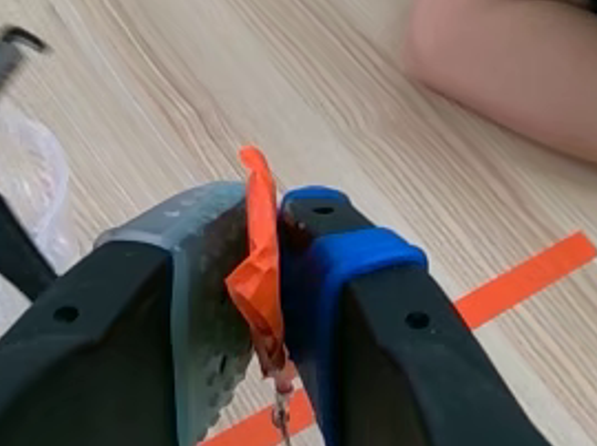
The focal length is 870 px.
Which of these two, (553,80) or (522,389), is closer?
(522,389)

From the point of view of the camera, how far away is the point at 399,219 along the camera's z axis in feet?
1.70

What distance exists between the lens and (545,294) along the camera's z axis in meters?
0.49

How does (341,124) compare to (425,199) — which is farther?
(341,124)

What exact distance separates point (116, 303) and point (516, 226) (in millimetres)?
452

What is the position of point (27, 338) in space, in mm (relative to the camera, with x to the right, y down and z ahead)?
(-26, 11, 86)

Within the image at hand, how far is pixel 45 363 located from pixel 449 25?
0.49 metres

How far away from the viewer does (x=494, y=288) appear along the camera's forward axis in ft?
1.61

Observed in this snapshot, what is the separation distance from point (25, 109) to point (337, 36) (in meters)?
0.22

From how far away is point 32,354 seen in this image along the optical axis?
3.23 inches

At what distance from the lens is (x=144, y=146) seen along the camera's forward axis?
0.55 meters

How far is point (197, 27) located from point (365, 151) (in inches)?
6.21

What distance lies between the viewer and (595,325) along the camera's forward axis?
0.48 m

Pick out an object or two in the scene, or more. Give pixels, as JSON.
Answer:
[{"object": "small orange tag", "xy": [262, 266]}]

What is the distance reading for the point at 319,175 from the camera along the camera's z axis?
0.54 meters

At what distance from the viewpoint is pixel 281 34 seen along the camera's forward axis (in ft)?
2.00

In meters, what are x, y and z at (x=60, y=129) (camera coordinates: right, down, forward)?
(-0.148, -0.059, 0.549)

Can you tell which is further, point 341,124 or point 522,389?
point 341,124
